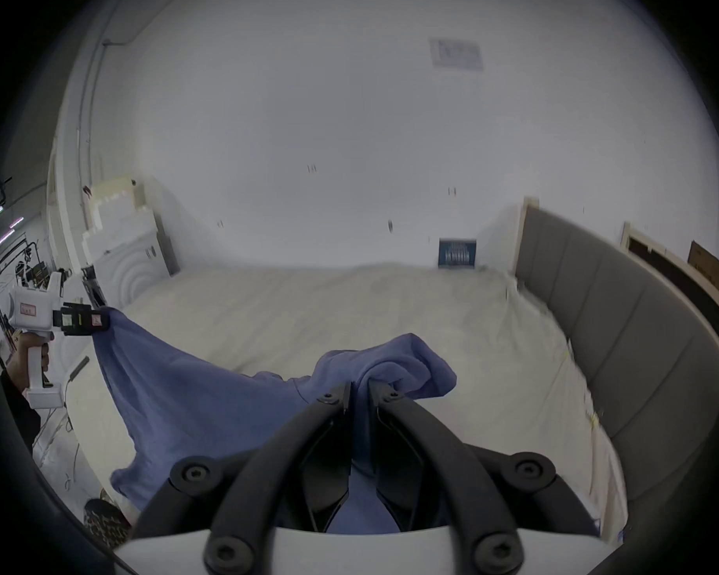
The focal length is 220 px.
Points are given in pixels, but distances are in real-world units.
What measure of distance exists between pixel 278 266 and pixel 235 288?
30.9cm

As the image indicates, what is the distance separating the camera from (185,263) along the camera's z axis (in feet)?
4.449

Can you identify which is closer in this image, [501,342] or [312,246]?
[501,342]

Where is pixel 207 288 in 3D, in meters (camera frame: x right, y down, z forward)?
(-0.774, 0.005, 0.964)

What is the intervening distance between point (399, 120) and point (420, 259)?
0.633 meters

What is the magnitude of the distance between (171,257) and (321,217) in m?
1.310

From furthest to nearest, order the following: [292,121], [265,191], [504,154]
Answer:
[265,191] > [292,121] > [504,154]

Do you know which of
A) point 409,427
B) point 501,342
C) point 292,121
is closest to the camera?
point 409,427

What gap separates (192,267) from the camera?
1.298 meters

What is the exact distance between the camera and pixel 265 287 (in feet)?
3.027

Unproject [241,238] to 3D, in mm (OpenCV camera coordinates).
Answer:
(-681, -279, 1154)

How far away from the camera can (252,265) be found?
1223 mm

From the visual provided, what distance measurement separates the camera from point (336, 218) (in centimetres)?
100.5

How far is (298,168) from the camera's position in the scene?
91.6cm

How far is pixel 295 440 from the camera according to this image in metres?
0.058

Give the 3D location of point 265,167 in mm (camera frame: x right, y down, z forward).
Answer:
(-468, -591, 936)

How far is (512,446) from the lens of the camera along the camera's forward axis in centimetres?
26.7

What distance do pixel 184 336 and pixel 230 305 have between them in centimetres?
22.8

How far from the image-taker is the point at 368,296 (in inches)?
30.90

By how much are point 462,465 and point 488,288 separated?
2.709 feet

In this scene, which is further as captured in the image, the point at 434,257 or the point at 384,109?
the point at 434,257

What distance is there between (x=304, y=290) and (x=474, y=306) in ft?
2.060

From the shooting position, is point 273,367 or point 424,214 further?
point 424,214
